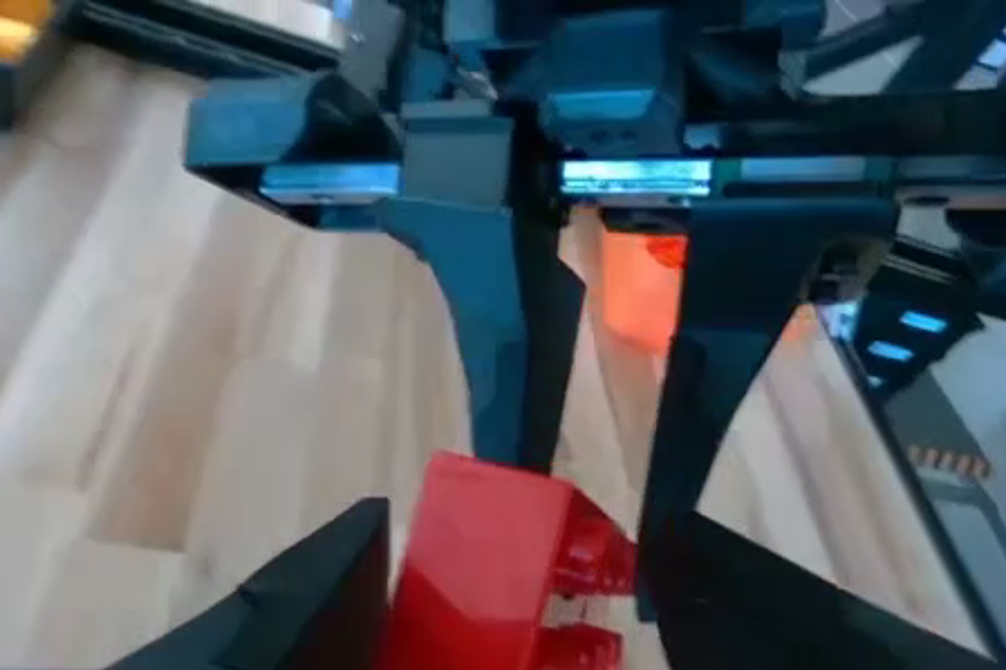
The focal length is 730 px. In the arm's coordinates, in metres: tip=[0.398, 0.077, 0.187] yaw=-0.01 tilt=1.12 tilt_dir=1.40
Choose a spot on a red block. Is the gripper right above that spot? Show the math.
Red block: at (520, 550)
Going straight down, the gripper lands at: (531, 537)
Offset right in the image ≈ -0.006 m
Offset up in the image ≈ -0.009 m
Image right, in the arm's axes = (cos(yaw), sin(yaw)) = (cos(-0.01), sin(-0.01)) = (1.000, -0.010)
Image up, in the arm's axes = (-sin(yaw), cos(yaw)) = (0.010, 1.000)
Move = offset right × image right + offset up × image up = -0.006 × (1.000, -0.010) + (-0.009) × (0.010, 1.000) = (-0.006, -0.009) m
New position = tip + move = (0.398, 0.077) + (-0.006, -0.009) = (0.392, 0.068) m
Length of the move = √((-0.006)² + (-0.009)²) = 0.011 m
Lined up (within 0.02 m)? 0.011 < 0.02, so yes
